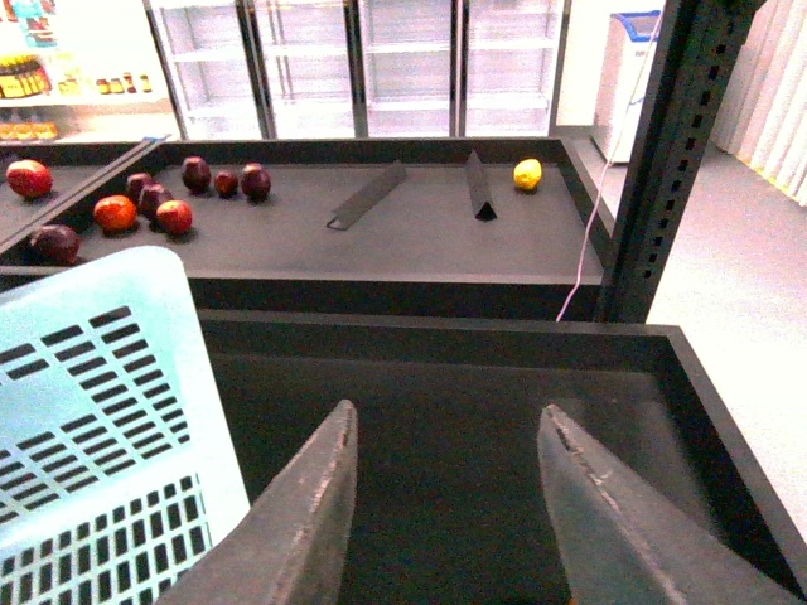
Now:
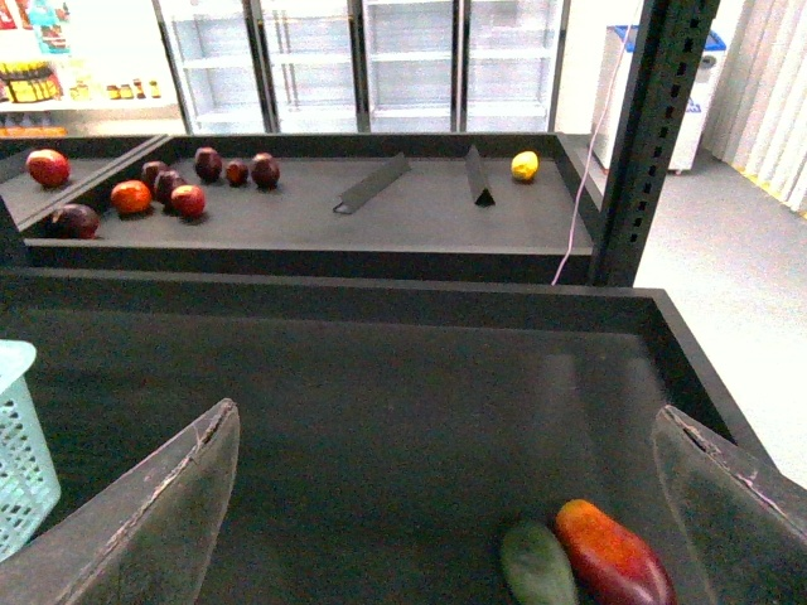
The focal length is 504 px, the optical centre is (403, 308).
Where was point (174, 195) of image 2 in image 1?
[160, 212]
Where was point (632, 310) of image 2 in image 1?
[644, 349]
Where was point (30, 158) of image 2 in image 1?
[10, 169]
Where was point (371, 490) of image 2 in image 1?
[367, 567]
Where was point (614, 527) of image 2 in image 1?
out of view
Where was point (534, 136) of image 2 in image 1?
[536, 142]
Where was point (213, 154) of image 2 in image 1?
[201, 164]
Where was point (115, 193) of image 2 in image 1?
[98, 209]
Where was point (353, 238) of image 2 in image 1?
[348, 260]
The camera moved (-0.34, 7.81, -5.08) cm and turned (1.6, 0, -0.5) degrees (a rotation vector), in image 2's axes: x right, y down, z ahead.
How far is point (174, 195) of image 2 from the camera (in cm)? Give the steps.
Match in image 1: (160, 212)
Lens distortion: small
With the camera's turn undone = (160, 212) rotated by (-1.6, 0, 0.5) degrees = (162, 224)
Parallax in y = 224 − 195 = 29 px
Pixels from centre = 224 − 308 = -84 px
Depth = (focal length × move down − pixels from centre × move ahead) / parallax = (504 × 7.81 − (-84) × (-5.08)) / 29 = (3936.24 − 426.72) / 29 = 3509.52 / 29 = 121.0 cm
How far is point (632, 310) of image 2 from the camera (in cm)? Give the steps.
Match in image 1: (644, 349)
Lens distortion: small
With the camera's turn undone = (644, 349) rotated by (-1.6, 0, 0.5) degrees = (644, 365)
Parallax in y = 365 − 310 = 55 px
Pixels from centre = 365 − 308 = 57 px
Depth = (focal length × move down − pixels from centre × move ahead) / parallax = (504 × 7.81 − 57 × (-5.08)) / 55 = (3936.24 − (-289.56)) / 55 = 4225.8 / 55 = 76.8 cm
